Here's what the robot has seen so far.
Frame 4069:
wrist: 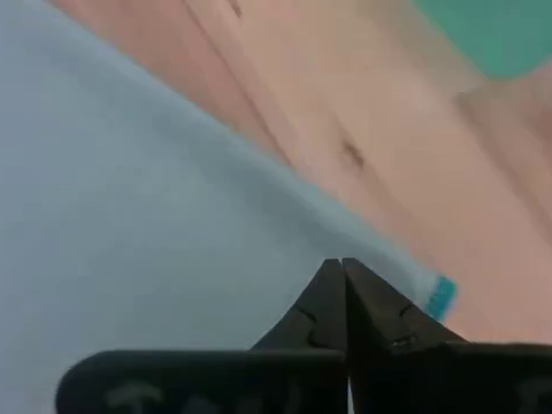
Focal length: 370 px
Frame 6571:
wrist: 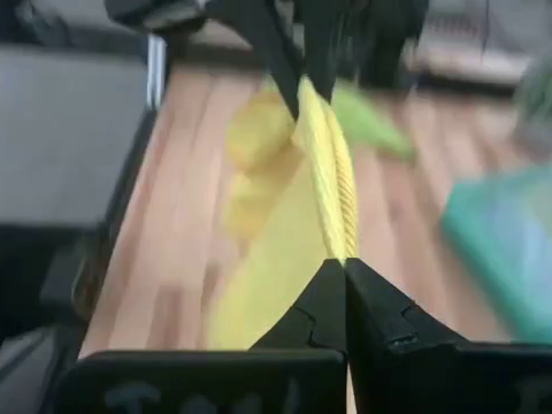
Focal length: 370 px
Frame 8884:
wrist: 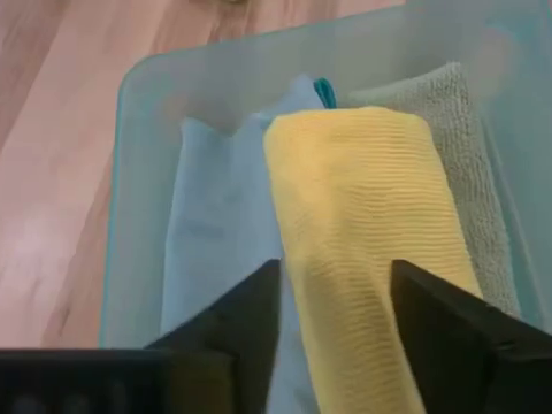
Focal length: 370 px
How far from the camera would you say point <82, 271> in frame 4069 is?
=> About 11.7 cm.
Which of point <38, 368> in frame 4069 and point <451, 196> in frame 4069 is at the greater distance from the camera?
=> Point <451, 196> in frame 4069 lies farther out.
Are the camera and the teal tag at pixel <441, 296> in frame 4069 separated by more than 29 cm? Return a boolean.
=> False
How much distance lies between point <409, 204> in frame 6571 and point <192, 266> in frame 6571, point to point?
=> Around 29.2 cm.
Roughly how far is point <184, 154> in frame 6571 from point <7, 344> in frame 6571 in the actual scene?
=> Estimated: 28.0 cm.
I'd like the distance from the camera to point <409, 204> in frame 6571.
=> Estimated at 49.5 cm.
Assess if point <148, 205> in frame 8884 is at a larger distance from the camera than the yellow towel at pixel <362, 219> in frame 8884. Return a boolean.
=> True
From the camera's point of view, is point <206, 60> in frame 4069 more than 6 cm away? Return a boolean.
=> True
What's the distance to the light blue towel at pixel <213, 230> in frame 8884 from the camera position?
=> 17.3 cm, roughly.
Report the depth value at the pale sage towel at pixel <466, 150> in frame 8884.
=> Around 15.7 cm.
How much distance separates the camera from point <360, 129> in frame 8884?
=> 13.3 cm, roughly.
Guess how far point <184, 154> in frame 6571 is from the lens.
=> I'd estimate 51.2 cm.
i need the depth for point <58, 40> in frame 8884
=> I'd say 30.0 cm.
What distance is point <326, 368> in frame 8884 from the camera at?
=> About 10.5 cm from the camera.
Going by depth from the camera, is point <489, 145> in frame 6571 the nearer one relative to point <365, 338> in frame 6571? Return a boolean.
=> False
